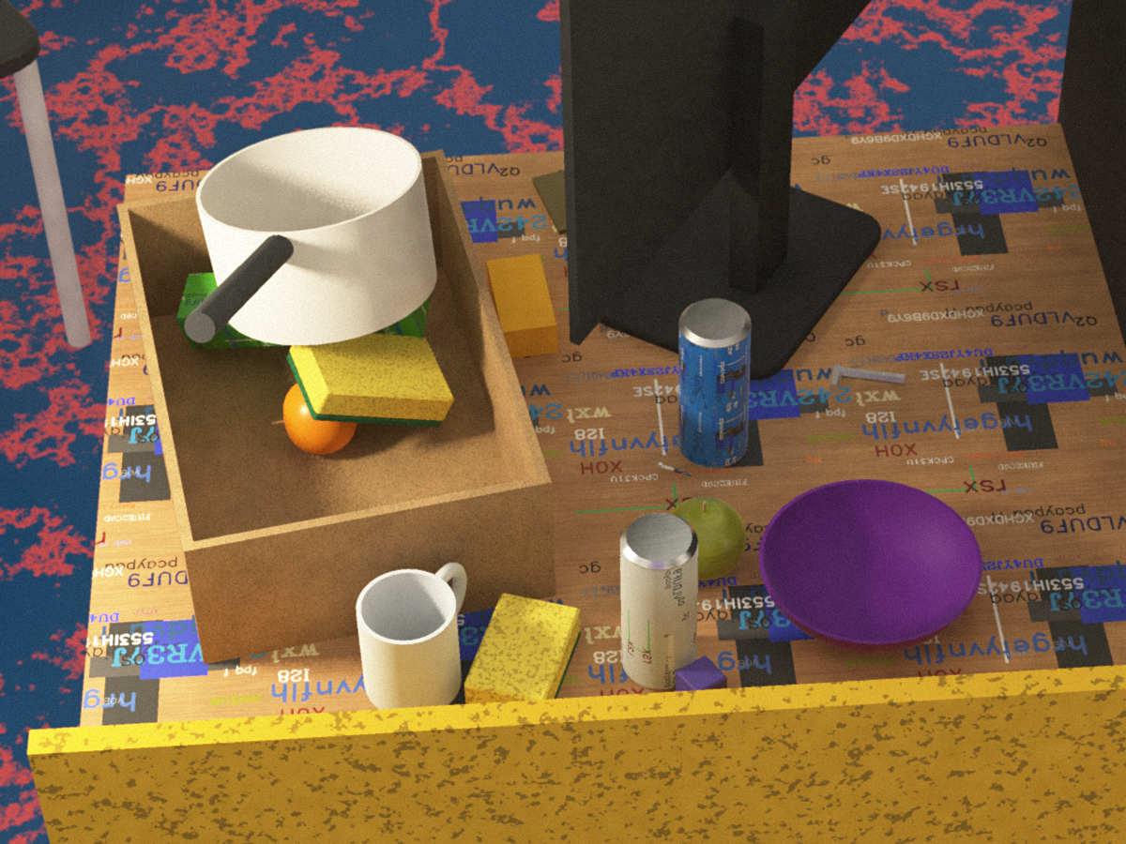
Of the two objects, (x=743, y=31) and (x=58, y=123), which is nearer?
(x=743, y=31)

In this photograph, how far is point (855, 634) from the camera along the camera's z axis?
202.1 cm

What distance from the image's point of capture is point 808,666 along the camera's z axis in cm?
200.6

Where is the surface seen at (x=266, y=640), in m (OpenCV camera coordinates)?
(-0.213, 0.157, 2.020)

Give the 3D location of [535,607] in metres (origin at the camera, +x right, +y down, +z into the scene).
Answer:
(-0.020, 0.133, 2.014)

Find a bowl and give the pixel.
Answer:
(870,565)

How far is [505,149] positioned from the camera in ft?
12.147

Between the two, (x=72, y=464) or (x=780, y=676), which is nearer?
(x=780, y=676)

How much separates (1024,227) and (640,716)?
0.699 m

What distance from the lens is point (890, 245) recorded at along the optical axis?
2325 millimetres

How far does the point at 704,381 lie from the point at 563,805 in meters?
0.358

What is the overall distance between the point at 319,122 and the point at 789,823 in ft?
6.588

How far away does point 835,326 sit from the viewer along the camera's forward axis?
2.257 metres

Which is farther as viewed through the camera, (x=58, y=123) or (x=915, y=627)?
(x=58, y=123)

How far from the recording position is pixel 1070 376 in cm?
220.9

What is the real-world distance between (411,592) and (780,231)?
48.2 cm

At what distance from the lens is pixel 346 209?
2201 mm

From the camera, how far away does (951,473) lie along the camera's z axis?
213.8cm

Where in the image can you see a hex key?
(862, 375)
